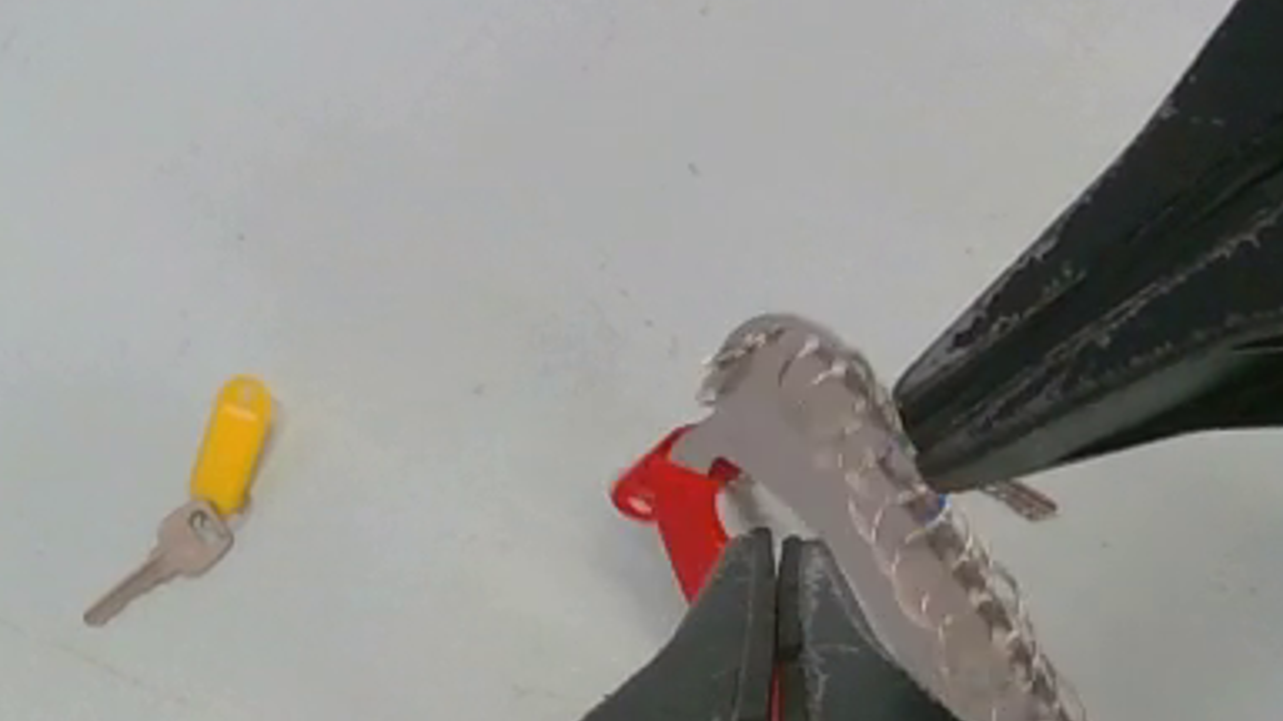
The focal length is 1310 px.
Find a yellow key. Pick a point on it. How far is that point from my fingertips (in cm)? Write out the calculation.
Where the fingertips would meet: pixel (773, 566), depth ~ 14.9 cm
Yellow key: pixel (238, 425), depth ~ 42.5 cm
Forward = object depth - fingertip depth = 42.5 - 14.9 = 27.6 cm
Right of the fingertips ~ -17.8 cm
Down from the fingertips ~ -1.3 cm
Total distance = sqrt(forward**2 + right**2 + down**2) = sqrt(27.6**2 + (-17.8)**2 + (-1.3)**2) = 32.9 cm
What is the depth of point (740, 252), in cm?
44.0
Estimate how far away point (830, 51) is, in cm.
47.7
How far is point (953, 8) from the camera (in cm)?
47.6
